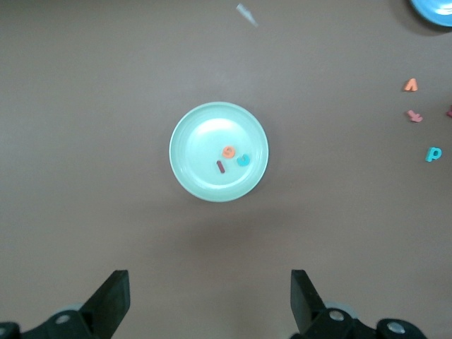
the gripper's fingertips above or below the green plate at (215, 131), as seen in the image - below
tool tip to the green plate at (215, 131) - 41.9 cm
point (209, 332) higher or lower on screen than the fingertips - lower
